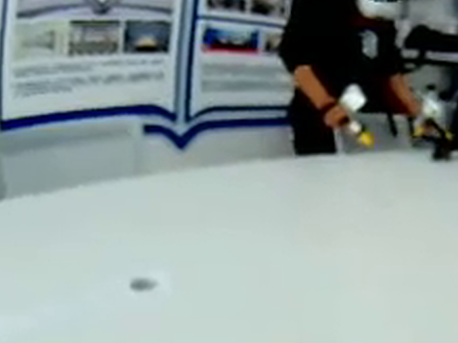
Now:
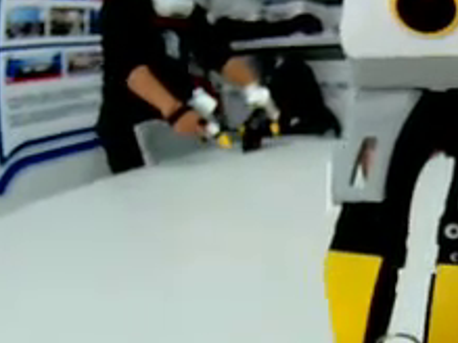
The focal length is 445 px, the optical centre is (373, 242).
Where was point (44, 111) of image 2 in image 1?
[237, 82]
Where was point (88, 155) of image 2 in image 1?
[274, 131]
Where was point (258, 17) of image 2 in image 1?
[456, 32]
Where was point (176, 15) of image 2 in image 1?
[379, 18]
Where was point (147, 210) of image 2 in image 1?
[345, 195]
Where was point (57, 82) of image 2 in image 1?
[253, 58]
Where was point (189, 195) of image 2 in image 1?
[384, 190]
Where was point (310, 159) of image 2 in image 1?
out of view
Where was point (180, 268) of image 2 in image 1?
[381, 254]
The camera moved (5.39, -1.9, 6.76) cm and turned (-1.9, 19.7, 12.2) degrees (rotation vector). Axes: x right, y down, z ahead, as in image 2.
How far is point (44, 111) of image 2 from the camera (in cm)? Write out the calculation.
In image 1: (237, 82)
Lens distortion: too large to triangulate
Estimated depth ≈ 179.8 cm
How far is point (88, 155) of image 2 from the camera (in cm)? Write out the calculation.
In image 1: (274, 131)
Lens distortion: too large to triangulate
Estimated depth ≈ 215.6 cm
